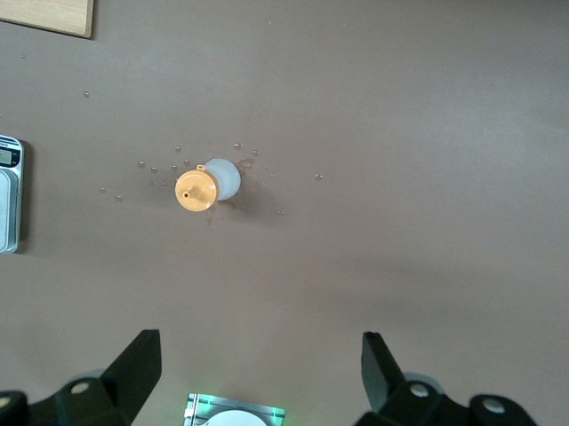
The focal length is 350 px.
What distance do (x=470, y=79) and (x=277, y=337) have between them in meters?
0.563

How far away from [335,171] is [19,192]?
0.540 meters

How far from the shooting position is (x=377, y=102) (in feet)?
1.856

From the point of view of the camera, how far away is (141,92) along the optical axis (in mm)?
565

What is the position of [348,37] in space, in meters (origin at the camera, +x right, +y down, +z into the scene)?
(0.098, -0.283, 0.546)

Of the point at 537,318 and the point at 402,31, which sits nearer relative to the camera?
the point at 402,31

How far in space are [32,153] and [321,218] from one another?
20.10 inches

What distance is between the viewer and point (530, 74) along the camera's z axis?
1.824 feet

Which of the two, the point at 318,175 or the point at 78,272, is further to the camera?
the point at 78,272

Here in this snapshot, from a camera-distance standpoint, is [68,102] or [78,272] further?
[78,272]

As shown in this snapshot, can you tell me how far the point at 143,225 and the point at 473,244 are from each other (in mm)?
590

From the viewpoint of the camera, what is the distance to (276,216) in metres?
0.605

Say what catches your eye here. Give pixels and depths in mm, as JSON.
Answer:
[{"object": "bottle", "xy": [225, 179], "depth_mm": 494}]

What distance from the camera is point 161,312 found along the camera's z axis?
25.28 inches

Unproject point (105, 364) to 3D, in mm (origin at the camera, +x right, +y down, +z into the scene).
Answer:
(-353, 293, 664)

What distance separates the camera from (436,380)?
66.6 cm

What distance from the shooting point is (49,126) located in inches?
22.69

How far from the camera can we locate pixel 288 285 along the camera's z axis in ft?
2.066
